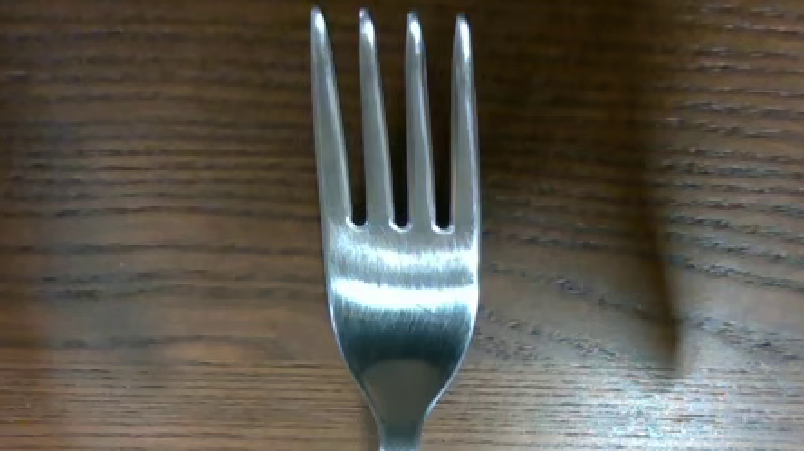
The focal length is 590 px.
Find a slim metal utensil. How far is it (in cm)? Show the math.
Location: (401, 267)
Edges: (333, 317), (477, 309)
Span in the image = sqrt((477 - 333)^2 + (317 - 309)^2) = 144 px
Actual span ≈ 2.6 cm
Depth = focal length * actual span / span in the image = 590 * 2.6 / 144 = 10.7 cm
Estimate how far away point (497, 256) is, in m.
0.103
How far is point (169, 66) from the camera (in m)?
0.091
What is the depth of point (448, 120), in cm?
9.4
